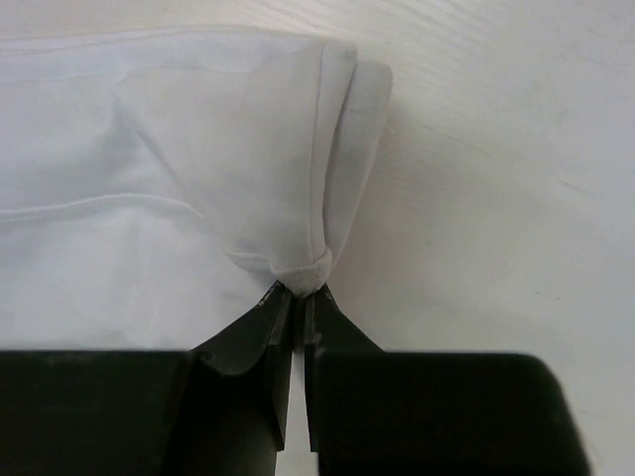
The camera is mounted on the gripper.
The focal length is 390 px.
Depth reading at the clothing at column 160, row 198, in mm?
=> about 209 mm
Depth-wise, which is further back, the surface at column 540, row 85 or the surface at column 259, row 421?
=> the surface at column 540, row 85
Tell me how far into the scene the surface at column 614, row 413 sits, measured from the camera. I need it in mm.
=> about 231 mm
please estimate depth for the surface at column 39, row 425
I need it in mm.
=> about 30 mm
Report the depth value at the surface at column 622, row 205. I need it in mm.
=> about 177 mm
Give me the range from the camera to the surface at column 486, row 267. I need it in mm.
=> about 200 mm
